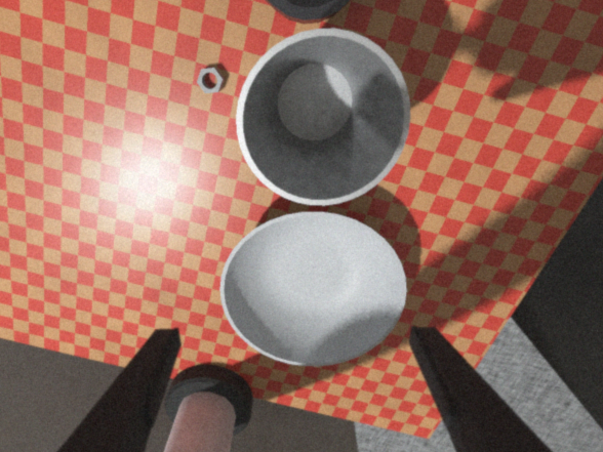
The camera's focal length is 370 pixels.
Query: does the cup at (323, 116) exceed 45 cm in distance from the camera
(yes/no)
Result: no
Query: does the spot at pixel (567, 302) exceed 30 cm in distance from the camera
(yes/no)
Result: yes
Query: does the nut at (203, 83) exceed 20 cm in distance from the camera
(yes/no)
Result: yes
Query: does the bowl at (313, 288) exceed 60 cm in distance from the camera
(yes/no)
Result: no
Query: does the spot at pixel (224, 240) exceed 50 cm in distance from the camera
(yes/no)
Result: no
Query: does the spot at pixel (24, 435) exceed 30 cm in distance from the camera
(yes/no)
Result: yes
